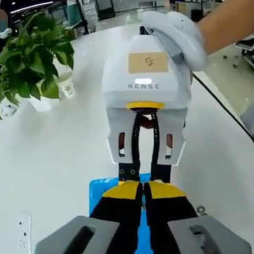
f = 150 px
Please report the distance between the lens and the spot at (107, 171). Give it in cm. Number only.
32.1
Please report the distance between the lens and the spot at (124, 167). Give it in cm. Number only.
16.2
Please report the distance between the lens and the spot at (189, 170). Give it in cm. Number only.
28.0
Please report the distance between the lens and the spot at (42, 112). Give it in cm. Number only.
52.8
